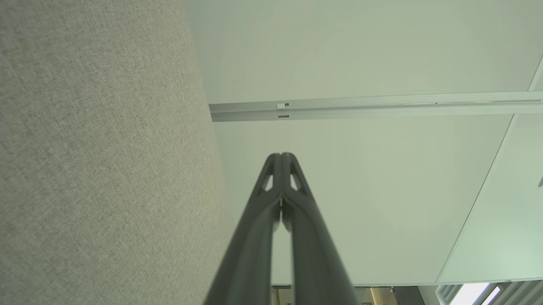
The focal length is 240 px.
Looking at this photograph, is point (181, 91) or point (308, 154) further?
point (308, 154)

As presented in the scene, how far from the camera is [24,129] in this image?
120 millimetres

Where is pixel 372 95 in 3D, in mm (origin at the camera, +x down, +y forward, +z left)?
(-158, 657, -279)

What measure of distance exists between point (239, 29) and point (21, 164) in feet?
1.918

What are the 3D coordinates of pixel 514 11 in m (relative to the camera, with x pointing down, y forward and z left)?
(-0.339, 0.531, -0.584)

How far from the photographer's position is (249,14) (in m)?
0.583

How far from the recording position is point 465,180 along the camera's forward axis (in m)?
0.801

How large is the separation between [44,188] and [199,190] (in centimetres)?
20.9

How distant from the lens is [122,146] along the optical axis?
189mm

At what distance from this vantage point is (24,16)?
0.117 meters

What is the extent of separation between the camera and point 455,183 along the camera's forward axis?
0.805 metres

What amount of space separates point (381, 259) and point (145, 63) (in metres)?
1.130

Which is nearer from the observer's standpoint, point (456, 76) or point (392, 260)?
point (456, 76)

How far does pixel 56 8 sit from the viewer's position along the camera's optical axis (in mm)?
134

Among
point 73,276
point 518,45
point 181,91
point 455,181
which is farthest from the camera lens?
point 455,181

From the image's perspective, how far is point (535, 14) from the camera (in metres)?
0.528

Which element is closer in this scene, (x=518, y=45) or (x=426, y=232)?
(x=518, y=45)

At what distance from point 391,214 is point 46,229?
97.1 cm

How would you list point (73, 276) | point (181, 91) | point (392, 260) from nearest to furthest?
1. point (73, 276)
2. point (181, 91)
3. point (392, 260)

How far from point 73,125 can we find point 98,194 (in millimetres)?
50

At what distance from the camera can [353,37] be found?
0.581 meters

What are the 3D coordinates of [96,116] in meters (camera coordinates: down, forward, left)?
(-0.025, 0.166, 0.122)

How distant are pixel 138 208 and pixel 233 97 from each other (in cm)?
55.8
